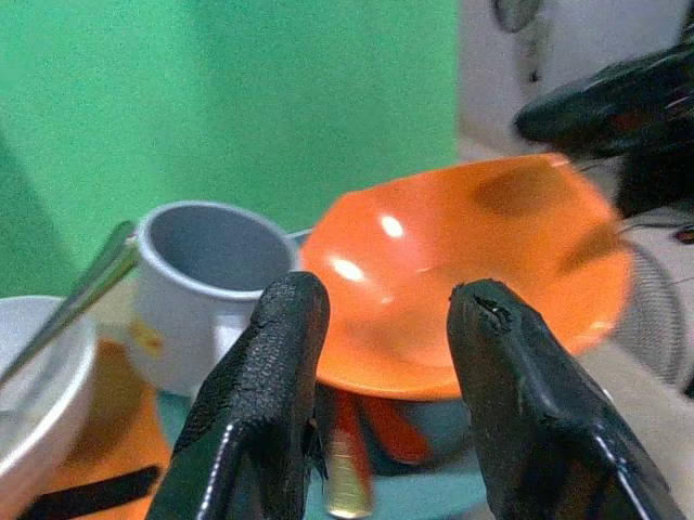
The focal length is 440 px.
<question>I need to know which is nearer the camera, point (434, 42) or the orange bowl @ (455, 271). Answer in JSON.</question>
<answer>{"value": "orange bowl @ (455, 271)"}</answer>
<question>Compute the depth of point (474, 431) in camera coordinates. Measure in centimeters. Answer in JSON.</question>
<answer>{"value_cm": 8.6}</answer>
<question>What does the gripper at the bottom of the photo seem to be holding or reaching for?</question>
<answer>an orange bowl</answer>
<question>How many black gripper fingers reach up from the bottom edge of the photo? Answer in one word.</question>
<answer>Two</answer>
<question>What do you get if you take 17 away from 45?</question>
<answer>28</answer>
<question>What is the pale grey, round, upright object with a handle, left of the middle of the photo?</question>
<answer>a mug</answer>
